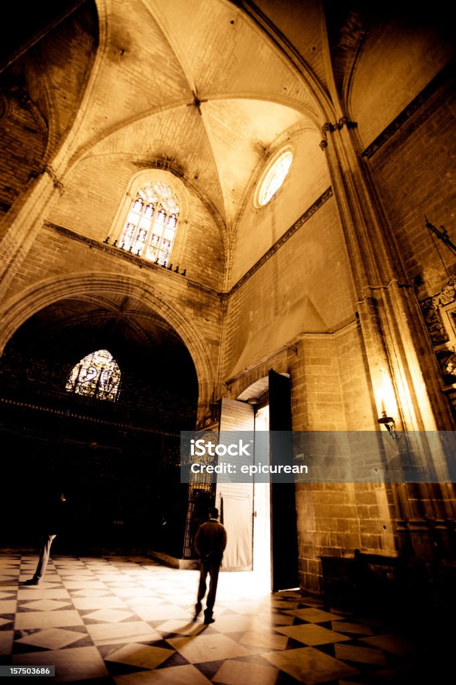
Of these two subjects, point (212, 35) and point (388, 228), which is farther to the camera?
point (212, 35)

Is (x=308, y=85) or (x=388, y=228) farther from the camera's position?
(x=308, y=85)

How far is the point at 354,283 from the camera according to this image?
6.04 metres

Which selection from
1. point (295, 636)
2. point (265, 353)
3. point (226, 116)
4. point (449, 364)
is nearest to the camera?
point (295, 636)

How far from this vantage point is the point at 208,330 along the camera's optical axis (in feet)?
38.0

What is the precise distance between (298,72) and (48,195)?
8181 mm

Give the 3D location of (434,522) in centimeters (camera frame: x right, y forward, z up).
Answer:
(258, 404, -225)

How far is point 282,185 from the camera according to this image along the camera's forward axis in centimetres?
1111

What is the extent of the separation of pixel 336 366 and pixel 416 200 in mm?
3537

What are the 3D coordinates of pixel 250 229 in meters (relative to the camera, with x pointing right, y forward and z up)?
(0.87, 12.55, 4.39)

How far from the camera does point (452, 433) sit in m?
4.48

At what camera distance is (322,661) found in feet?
8.34

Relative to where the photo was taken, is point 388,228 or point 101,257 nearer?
point 388,228

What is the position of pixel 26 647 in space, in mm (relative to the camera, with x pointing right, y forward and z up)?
(-1483, 2369, -2240)

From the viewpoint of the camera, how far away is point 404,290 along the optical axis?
550cm

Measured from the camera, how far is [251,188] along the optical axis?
44.3 ft

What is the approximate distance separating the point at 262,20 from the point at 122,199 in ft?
22.9

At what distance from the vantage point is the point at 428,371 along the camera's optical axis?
4910 mm

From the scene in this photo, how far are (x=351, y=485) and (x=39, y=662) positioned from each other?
467 cm

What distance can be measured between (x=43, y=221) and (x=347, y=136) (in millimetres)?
8604

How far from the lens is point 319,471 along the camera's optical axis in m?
5.75

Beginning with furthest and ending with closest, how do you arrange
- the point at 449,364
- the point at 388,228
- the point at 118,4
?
1. the point at 118,4
2. the point at 388,228
3. the point at 449,364

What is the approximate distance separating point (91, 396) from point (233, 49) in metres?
13.6
